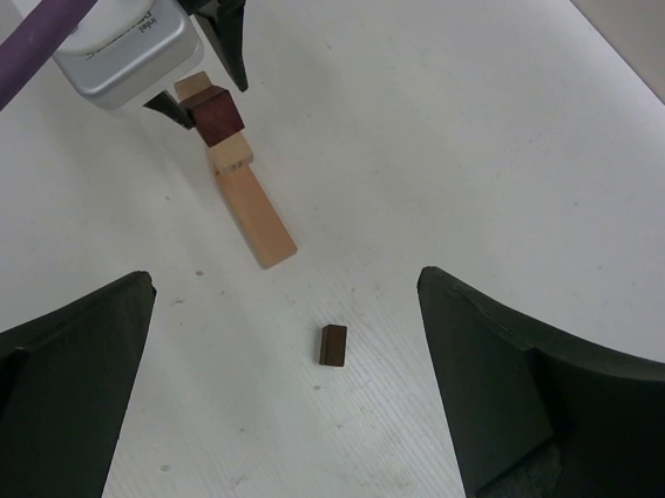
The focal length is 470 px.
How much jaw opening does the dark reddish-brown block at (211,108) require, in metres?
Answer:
0.029 metres
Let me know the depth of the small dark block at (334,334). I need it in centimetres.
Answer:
35.0 centimetres
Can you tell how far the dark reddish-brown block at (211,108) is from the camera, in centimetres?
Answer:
30.6 centimetres
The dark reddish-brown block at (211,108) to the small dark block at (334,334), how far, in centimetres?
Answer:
18.7 centimetres
